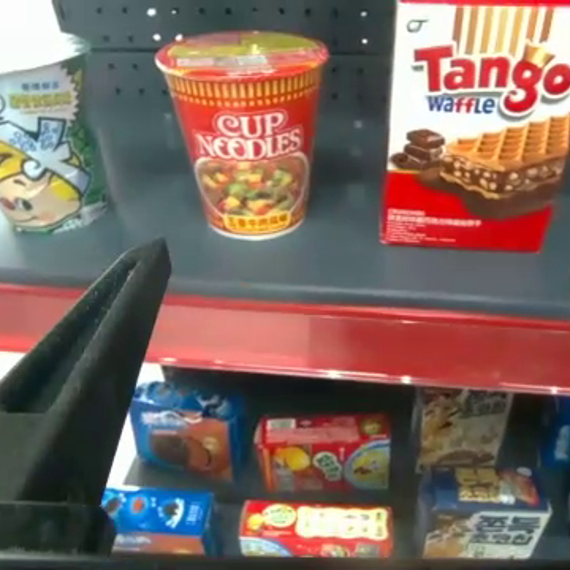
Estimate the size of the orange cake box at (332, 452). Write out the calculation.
Physical size ≈ 15.1 cm
Opposite edges: (257, 455), (388, 451)
Size in pixels = sqrt((388 - 257)^2 + (455 - 451)^2) = 131 px
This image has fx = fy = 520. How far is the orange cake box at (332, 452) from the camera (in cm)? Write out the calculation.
Distance = focal length * physical size / size in pixels = 520 * 15.1 / 131 = 59.9 cm
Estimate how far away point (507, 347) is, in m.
0.273
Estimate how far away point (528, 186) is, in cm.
28.8
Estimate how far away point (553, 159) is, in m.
0.278
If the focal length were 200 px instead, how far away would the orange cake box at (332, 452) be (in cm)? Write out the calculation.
Distance = focal length * physical size / size in pixels = 200 * 15.1 / 131 = 23.1 cm
